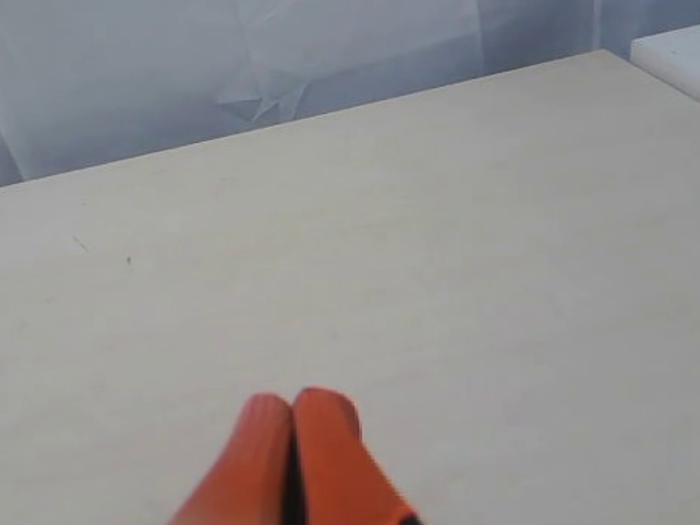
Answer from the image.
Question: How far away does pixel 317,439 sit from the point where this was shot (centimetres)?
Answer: 9.9 cm

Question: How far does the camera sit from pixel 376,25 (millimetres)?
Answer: 721 mm

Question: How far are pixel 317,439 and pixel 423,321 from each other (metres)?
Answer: 0.327 m

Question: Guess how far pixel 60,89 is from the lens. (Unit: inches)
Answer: 27.0 in

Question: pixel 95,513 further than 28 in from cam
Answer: no

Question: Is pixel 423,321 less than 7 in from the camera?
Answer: no

